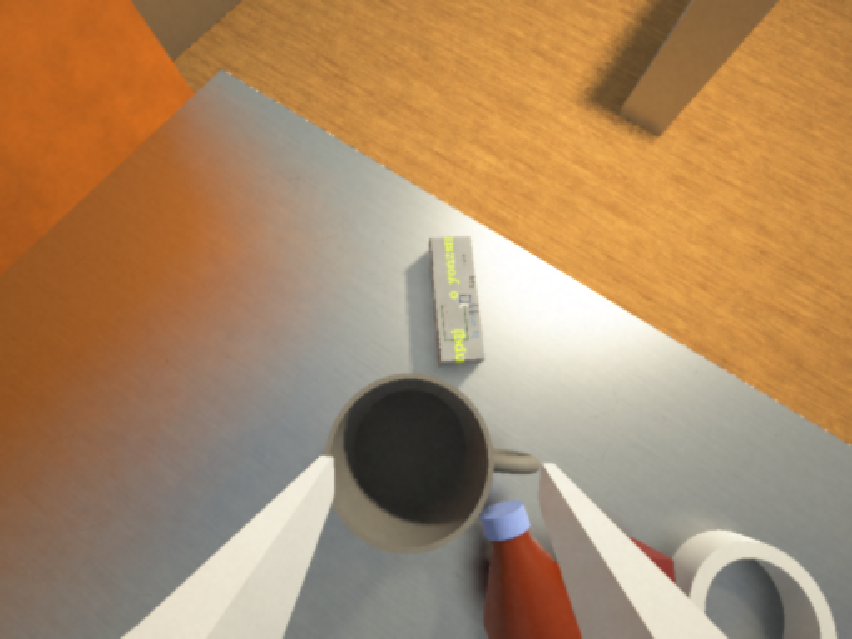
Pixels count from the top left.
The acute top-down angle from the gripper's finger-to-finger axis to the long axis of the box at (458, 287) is 84°.
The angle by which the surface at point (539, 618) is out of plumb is 62°.
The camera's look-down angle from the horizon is 75°.
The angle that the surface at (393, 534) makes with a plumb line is 0°.
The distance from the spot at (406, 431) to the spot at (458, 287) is 4.7 inches.
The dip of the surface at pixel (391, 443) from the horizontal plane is 0°.
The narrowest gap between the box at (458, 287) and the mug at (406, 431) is 0.8 inches.
